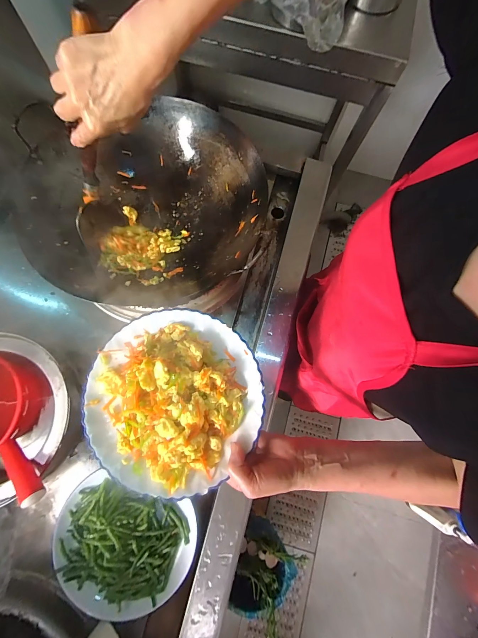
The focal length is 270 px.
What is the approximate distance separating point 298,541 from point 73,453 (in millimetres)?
1080

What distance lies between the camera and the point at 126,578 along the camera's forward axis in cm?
46.3

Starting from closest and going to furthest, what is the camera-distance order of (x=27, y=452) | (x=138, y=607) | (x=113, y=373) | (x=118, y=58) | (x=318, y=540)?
1. (x=118, y=58)
2. (x=113, y=373)
3. (x=138, y=607)
4. (x=27, y=452)
5. (x=318, y=540)

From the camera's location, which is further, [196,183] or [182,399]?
[196,183]

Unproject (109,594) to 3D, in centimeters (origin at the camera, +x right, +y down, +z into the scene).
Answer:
(-21.9, 46.6, 46.1)

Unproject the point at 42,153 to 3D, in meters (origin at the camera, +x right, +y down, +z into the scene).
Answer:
(-0.361, -0.304, 0.501)

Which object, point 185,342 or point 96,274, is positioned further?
point 96,274

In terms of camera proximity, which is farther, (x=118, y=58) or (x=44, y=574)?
(x=44, y=574)

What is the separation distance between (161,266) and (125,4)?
669mm

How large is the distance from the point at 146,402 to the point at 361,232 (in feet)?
1.051

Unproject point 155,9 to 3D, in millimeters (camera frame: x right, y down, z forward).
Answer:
(-81, -300, 265)

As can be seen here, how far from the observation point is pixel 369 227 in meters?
0.271

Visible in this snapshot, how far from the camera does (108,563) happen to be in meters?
0.455

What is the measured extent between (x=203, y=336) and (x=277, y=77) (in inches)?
27.95

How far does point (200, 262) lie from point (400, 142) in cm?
139.3

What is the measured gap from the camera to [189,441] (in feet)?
1.110

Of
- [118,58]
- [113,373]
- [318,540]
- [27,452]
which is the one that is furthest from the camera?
[318,540]

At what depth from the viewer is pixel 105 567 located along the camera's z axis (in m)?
0.462

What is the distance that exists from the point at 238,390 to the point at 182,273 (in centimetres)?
27.4

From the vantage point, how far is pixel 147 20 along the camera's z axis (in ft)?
0.885

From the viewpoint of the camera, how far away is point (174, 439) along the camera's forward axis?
0.331 meters

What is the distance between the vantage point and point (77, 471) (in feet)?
1.790

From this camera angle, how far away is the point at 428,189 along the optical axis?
22.3 centimetres
